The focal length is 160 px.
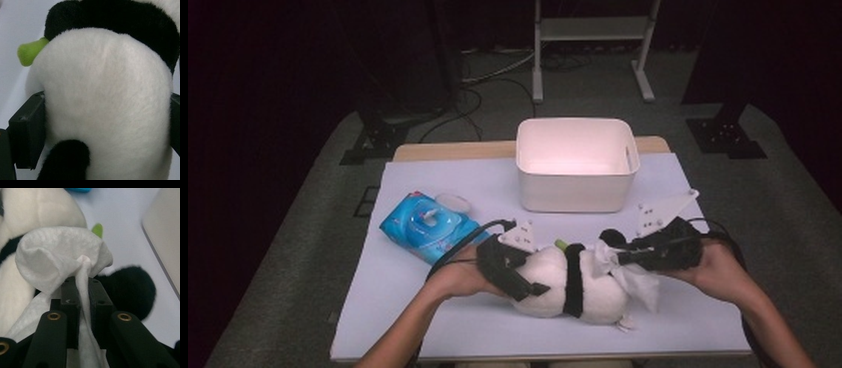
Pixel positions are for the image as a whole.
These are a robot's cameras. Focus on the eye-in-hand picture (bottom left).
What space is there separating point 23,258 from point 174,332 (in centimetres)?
25.8

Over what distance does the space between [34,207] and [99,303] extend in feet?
0.386

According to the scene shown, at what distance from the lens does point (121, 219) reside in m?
0.344

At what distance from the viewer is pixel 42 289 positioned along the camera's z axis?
99 mm

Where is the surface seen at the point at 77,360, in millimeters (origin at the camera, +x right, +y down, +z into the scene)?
(-6, 37, 72)

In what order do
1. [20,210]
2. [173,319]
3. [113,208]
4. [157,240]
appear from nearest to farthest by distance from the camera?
[20,210] → [173,319] → [157,240] → [113,208]

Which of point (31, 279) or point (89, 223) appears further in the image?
point (89, 223)

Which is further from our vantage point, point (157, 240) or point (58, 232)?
point (157, 240)

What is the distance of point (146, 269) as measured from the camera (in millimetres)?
307

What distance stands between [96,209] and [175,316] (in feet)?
0.800

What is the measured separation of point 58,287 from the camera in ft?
0.323

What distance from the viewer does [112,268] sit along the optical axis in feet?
0.966

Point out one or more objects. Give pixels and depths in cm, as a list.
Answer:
- white wipe [60,255]: 9.9 cm

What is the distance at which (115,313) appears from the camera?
7.4cm

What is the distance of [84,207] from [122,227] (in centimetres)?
8.8

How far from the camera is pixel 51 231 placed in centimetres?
10.3

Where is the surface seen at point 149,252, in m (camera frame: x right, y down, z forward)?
(0.109, -0.048, 0.324)

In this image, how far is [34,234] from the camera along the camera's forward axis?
9.8 cm
